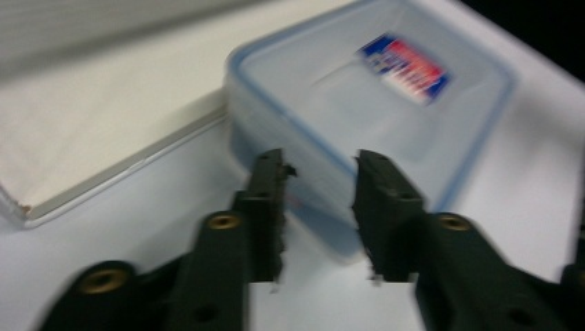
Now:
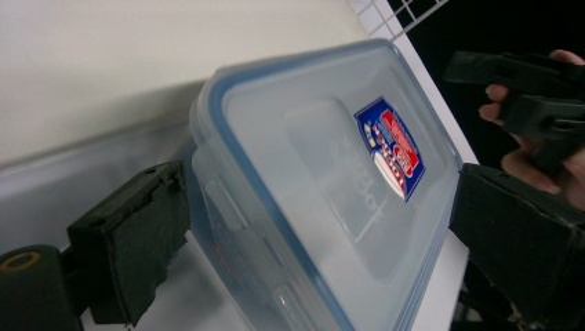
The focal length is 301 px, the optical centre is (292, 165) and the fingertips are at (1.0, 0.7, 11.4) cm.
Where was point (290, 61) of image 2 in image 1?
[291, 28]
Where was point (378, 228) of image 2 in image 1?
[396, 132]
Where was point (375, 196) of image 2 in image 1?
[390, 109]
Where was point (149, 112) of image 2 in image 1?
[205, 110]
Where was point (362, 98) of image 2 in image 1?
[364, 37]
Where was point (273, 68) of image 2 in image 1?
[277, 36]
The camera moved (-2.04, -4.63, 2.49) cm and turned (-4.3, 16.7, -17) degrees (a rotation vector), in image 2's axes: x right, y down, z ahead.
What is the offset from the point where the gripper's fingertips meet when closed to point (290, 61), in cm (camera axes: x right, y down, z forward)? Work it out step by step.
Same point in image 1: (291, 28)
Lens distortion: small
Corrected for the turn = (291, 28) rotated by (4.3, -16.7, 17) degrees = (248, -11)
Disparity in y = -11 - 61 = -72 px
Pixels from centre = -11 - 165 = -176 px
Depth = (focal length · move down - pixels from centre · move ahead) / disparity = (301 · (-4.63) - (-176) · 2.49) / (-72) = (-1393.63 - (-438.24)) / (-72) = -955.39 / (-72) = 13.3 cm
Right of the camera = (x - centre x) · depth / focal length = (290 - 292) · 13.3 / 301 = -0.1 cm
Down from the camera = (y - centre y) · depth / focal length = (61 - 165) · 13.3 / 301 = -4.6 cm
From the fingertips = (right, down, depth) - fingertips = (-0.1, -4.6, 13.3) - (1.0, 0.7, 11.4) = (-1.1, -5.3, 1.9) cm
Between the fingers? no
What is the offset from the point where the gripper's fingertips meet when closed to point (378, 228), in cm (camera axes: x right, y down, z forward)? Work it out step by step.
Same point in image 1: (396, 132)
Lens distortion: small
Corrected for the turn = (396, 132) rotated by (4.3, -16.7, 17) degrees = (314, 130)
Disparity in y = 130 - 228 = -98 px
Pixels from centre = 130 - 165 = -35 px
Depth = (focal length · move down - pixels from centre · move ahead) / disparity = (301 · (-4.63) - (-35) · 2.49) / (-98) = (-1393.63 - (-87.15)) / (-98) = -1306.48 / (-98) = 13.3 cm
Right of the camera = (x - centre x) · depth / focal length = (378 - 292) · 13.3 / 301 = 3.8 cm
Down from the camera = (y - centre y) · depth / focal length = (228 - 165) · 13.3 / 301 = 2.8 cm
From the fingertips = (right, down, depth) - fingertips = (3.8, 2.8, 13.3) - (1.0, 0.7, 11.4) = (2.8, 2.1, 1.9) cm
Between the fingers? no
